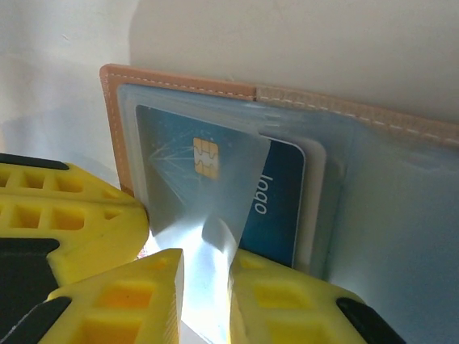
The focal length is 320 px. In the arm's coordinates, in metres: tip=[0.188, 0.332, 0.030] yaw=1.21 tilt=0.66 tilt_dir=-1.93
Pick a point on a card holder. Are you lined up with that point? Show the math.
Card holder: pixel (379, 238)
Going straight down, the gripper lands at: (218, 248)
Offset right in the picture ≈ 0.040 m
Offset up in the picture ≈ 0.022 m
Picture right, in the arm's axes = (cos(yaw), sin(yaw)) = (cos(1.21), sin(1.21)) = (0.353, 0.936)
Picture up, in the arm's axes = (-sin(yaw), cos(yaw)) = (-0.936, 0.353)
Move = offset right * picture right + offset up * picture up = 0.040 * (0.353, 0.936) + 0.022 * (-0.936, 0.353) = (-0.006, 0.045) m
Target = tip + move = (0.188, 0.332) + (-0.006, 0.045) = (0.182, 0.377) m
Length of the move = sqrt((-0.006)^2 + 0.045^2) = 0.045 m
Lined up (within 0.02 m)? 0.045 >= 0.02, so no
